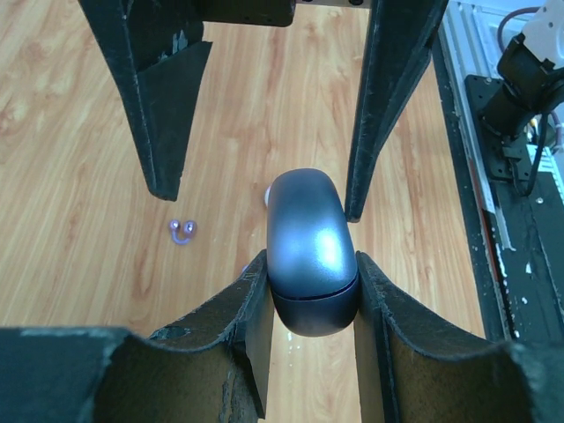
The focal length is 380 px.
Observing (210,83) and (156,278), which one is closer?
(156,278)

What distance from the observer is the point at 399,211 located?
1.502ft

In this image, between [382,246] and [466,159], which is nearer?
[382,246]

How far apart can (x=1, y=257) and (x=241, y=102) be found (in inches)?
12.38

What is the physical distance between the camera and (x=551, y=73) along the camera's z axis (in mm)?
406

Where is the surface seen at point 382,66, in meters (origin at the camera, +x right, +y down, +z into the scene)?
(0.028, -0.041, 0.105)

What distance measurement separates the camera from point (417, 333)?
0.07 meters

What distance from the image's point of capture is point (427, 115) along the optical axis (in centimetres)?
54.3

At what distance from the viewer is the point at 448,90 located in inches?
22.88

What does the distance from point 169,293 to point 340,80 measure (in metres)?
0.38

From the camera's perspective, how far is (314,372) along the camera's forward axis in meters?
0.36

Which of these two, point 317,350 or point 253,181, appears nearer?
point 317,350

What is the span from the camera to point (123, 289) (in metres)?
0.39

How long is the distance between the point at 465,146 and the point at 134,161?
0.44m

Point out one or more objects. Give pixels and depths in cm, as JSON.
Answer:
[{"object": "case", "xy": [310, 238], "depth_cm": 11.2}]

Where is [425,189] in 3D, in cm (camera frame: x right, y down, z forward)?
(18.6, -2.9, 47.8)

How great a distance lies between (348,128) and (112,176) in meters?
0.30

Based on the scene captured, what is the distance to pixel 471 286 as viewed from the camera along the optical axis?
0.42 metres
